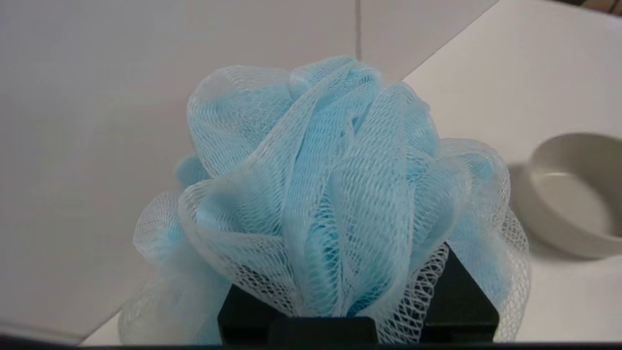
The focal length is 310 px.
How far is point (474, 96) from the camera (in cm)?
42.9
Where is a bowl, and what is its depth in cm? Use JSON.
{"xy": [574, 194], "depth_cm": 32.0}
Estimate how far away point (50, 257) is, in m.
0.245
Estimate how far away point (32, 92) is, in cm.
18.7
